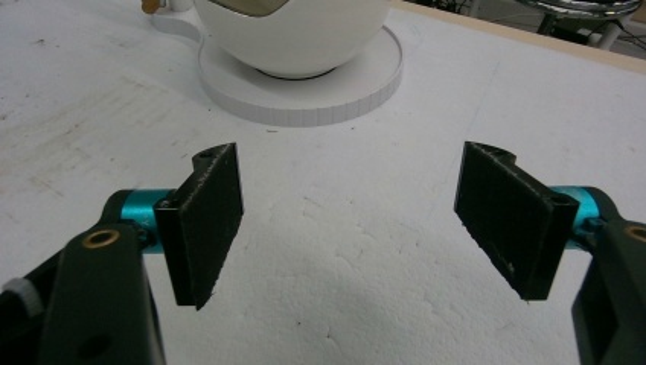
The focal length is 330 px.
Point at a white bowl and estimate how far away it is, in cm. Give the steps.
Location: (297, 41)
Endpoints: (215, 39), (369, 39)
Size in pixels = 369 - 215 = 154 px
Actual size ≈ 9.8 cm
Distance from the camera = focal length · actual size / size in pixels = 330 · 9.8 / 154 = 21.0 cm
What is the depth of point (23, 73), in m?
0.27
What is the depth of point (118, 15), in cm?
33.6
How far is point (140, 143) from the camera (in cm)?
21.4
